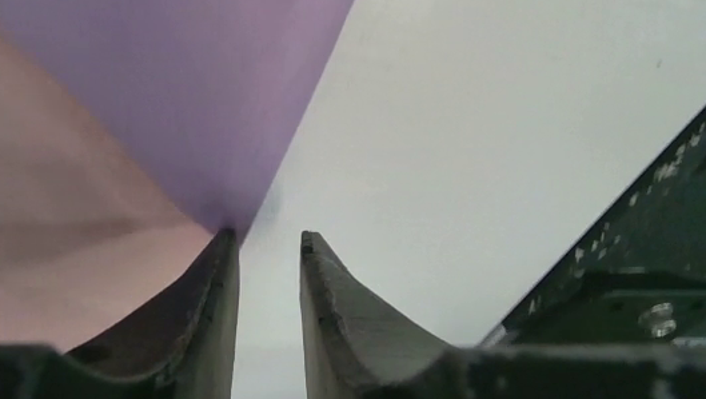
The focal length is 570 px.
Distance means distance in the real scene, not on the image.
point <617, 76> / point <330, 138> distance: 7.5 centimetres
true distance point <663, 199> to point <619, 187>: 2.0 centimetres
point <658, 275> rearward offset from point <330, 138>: 9.6 centimetres
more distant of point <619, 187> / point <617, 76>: point <619, 187>
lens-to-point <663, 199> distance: 20.2 centimetres
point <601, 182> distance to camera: 18.9 centimetres
